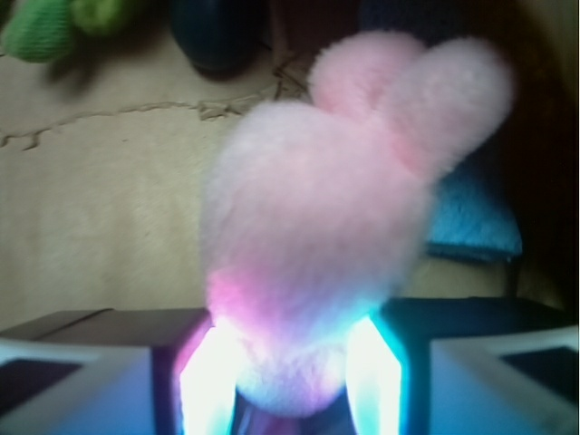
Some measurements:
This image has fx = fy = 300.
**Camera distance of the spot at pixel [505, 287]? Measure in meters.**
About 0.091 m

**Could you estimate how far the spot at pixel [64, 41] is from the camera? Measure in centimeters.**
About 8.1 cm

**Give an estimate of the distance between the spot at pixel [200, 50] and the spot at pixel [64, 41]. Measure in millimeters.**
About 41 mm

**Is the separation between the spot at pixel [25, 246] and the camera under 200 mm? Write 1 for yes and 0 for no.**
1

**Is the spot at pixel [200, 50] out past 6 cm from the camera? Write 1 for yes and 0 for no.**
1

